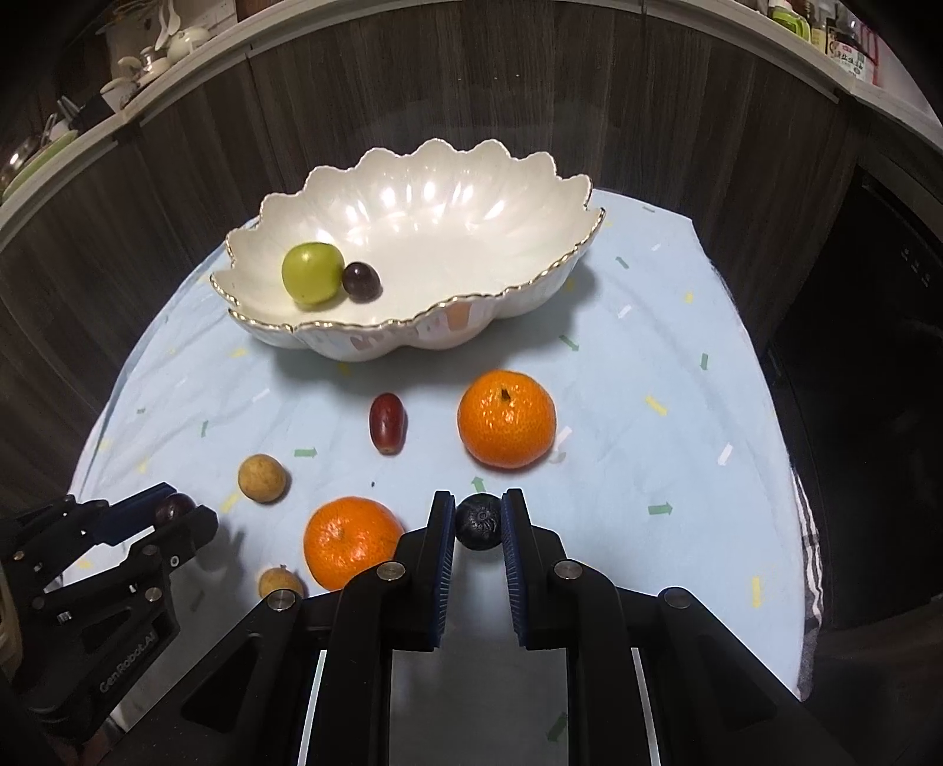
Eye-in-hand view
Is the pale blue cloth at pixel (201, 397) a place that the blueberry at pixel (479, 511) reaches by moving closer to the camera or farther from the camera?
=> Farther.
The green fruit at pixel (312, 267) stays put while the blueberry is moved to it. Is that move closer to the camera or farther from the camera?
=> Farther.
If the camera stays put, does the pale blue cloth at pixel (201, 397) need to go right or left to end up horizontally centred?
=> Right.
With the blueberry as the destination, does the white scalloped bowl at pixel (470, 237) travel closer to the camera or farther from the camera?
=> Closer.
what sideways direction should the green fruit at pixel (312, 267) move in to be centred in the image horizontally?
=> Right.
